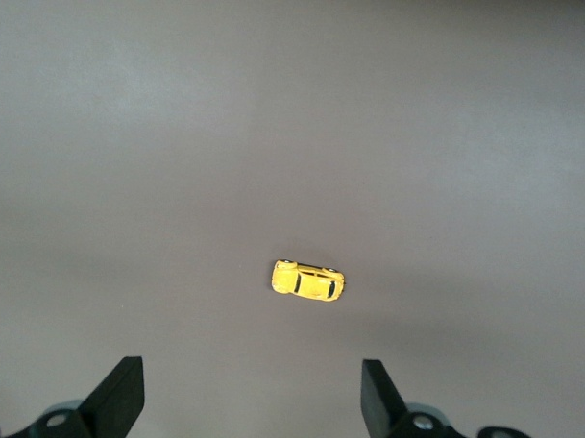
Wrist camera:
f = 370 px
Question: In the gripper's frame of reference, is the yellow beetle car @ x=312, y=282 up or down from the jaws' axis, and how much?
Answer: down 5.4 cm

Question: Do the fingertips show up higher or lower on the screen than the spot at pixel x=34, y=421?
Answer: higher

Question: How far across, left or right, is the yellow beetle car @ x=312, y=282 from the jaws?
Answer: right 6.0 cm

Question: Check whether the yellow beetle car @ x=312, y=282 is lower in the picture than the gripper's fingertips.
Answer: no

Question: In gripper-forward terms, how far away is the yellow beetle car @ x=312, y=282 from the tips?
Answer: 35.9 cm

